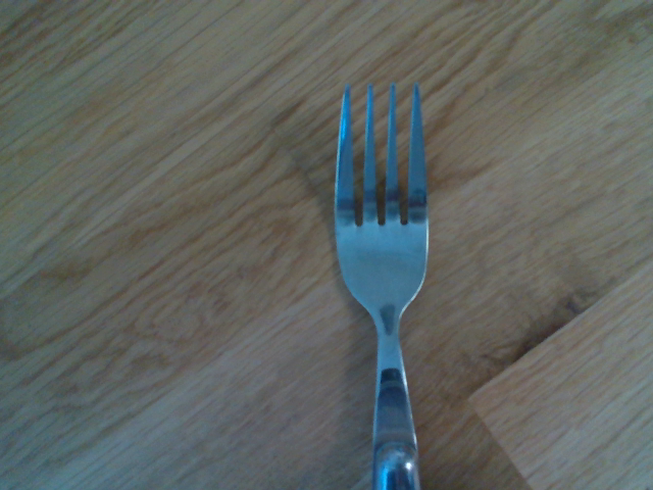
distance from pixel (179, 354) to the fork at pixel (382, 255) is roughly 6.4 cm
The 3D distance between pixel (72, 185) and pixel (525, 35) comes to 14.4 cm.
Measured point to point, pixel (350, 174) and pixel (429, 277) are 3.8 cm apart.
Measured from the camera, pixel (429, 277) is 17.9 cm away.
